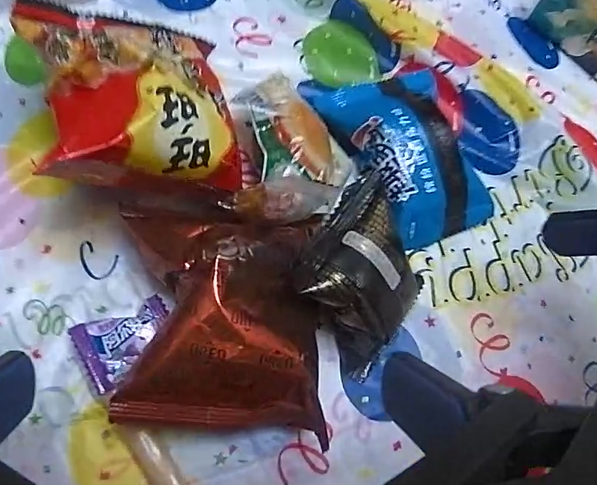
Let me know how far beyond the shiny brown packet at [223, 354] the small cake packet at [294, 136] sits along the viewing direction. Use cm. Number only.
4.8
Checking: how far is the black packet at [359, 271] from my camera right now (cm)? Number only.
20.2
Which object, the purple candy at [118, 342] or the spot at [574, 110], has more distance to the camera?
spot at [574, 110]
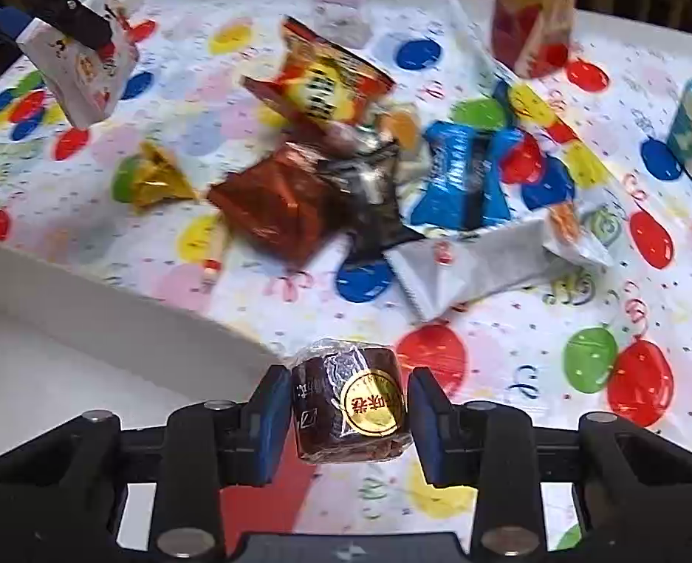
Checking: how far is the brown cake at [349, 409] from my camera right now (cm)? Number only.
14.2
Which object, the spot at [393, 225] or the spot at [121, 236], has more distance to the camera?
spot at [121, 236]
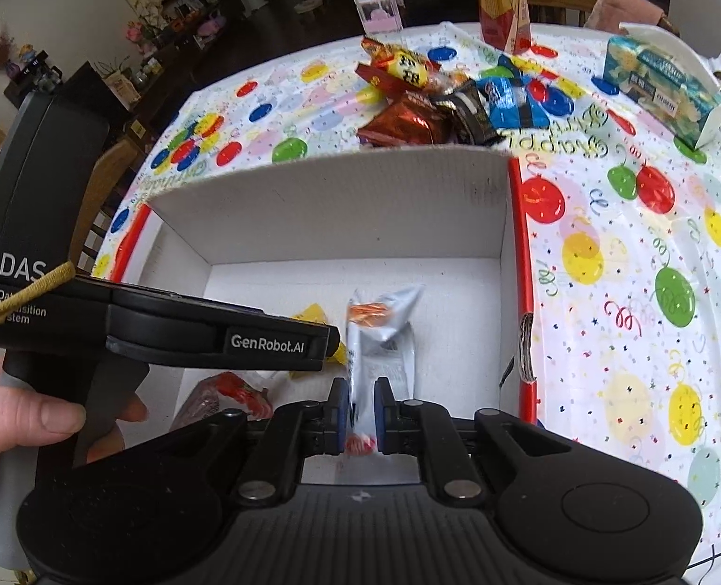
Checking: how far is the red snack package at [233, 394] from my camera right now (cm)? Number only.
20.9
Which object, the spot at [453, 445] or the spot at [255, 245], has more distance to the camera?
spot at [255, 245]
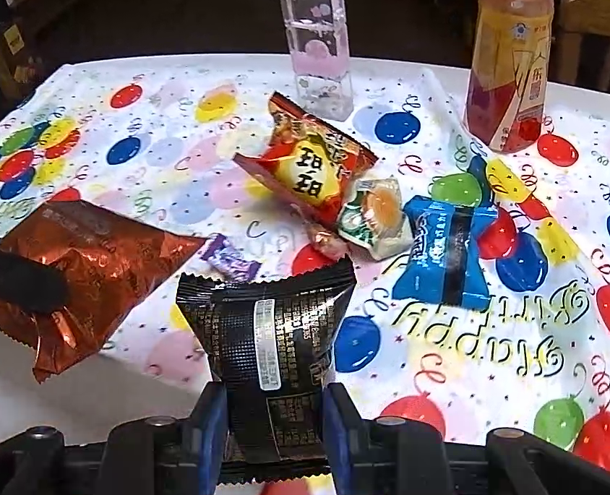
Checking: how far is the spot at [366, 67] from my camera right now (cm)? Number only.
58.5
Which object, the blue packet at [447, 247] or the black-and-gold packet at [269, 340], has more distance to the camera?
blue packet
